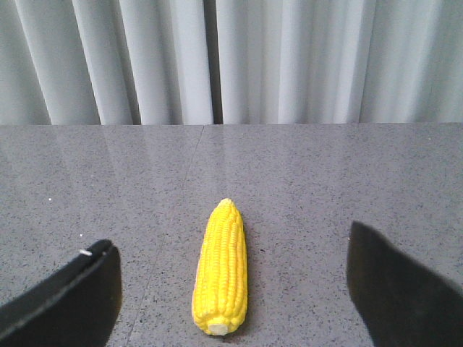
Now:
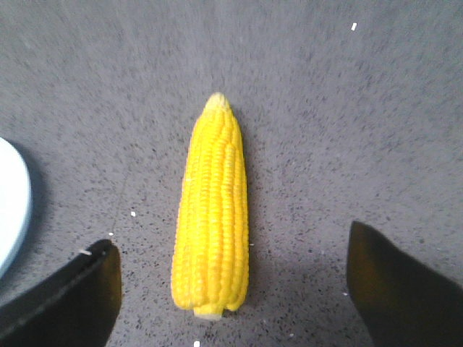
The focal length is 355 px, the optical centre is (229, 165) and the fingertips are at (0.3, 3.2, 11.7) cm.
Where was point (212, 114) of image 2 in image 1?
[223, 206]
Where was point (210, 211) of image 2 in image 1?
[221, 257]
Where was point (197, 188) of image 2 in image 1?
[212, 245]
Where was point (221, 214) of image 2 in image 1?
[228, 259]
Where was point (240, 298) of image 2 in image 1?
[241, 314]
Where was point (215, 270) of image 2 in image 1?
[224, 289]
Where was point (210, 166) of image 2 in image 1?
[221, 233]
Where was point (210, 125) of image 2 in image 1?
[221, 211]
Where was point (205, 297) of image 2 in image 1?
[217, 308]
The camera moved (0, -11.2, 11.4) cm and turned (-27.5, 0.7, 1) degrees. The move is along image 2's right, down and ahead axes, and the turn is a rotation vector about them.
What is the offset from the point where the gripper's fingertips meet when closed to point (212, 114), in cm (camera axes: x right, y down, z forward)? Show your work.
In image 1: (223, 206)
Lens distortion: small
Corrected for the turn = (223, 206) rotated by (27.5, -0.7, -1) degrees = (217, 29)
Parallax in y = 29 - 114 = -85 px
Pixels from centre = 29 - 165 = -136 px
Depth = (focal length × move down - pixels from centre × move ahead) / parallax = (355 × (-11.2) - (-136) × 11.4) / (-85) = (-3976 - (-1550.4)) / (-85) = -2425.6 / (-85) = 28.5 cm
Right of the camera = (x - centre x) × depth / focal length = (212 - 229) × 28.5 / 355 = -1.4 cm
Down from the camera = (y - centre y) × depth / focal length = (114 - 165) × 28.5 / 355 = -4.1 cm
Offset = (right, down, depth) - fingertips = (-1.4, -4.1, 28.5) - (0.3, 3.2, 11.7) = (-1.7, -7.3, 16.8) cm
Is that point where the fingertips would close? no
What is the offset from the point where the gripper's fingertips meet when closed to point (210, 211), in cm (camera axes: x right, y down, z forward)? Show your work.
In image 1: (221, 257)
Lens distortion: small
Corrected for the turn = (221, 257) rotated by (27.5, -0.7, -1) degrees = (217, 83)
Parallax in y = 83 - 211 = -128 px
Pixels from centre = 83 - 165 = -82 px
Depth = (focal length × move down - pixels from centre × move ahead) / parallax = (355 × (-11.2) - (-82) × 11.4) / (-128) = (-3976 - (-934.8)) / (-128) = -3041.2 / (-128) = 23.8 cm
Right of the camera = (x - centre x) × depth / focal length = (210 - 229) × 23.8 / 355 = -1.3 cm
Down from the camera = (y - centre y) × depth / focal length = (211 - 165) × 23.8 / 355 = 3.1 cm
Offset = (right, down, depth) - fingertips = (-1.3, 3.1, 23.8) - (0.3, 3.2, 11.7) = (-1.6, -0.1, 12.1) cm
Is that point where the fingertips would close? no
